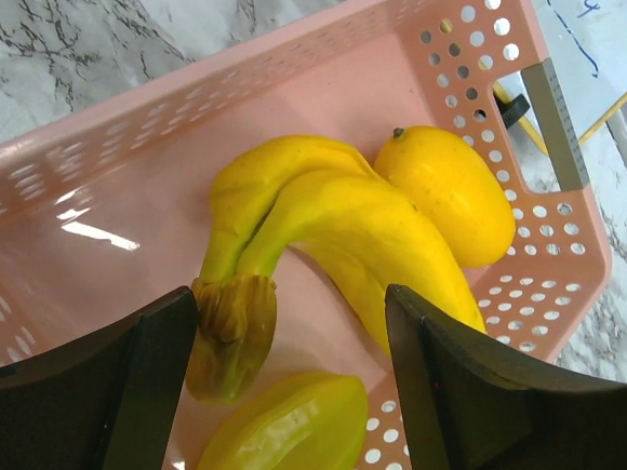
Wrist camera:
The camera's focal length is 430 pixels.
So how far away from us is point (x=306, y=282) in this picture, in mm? Around 246 millimetres.
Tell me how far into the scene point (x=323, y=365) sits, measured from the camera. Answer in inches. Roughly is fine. Around 10 inches.
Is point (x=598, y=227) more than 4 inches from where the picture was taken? Yes.
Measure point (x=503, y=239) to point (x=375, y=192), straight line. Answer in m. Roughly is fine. Around 0.11 metres.
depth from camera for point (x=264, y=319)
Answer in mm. Around 146 millimetres.
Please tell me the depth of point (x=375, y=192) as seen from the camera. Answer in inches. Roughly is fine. Around 7 inches.
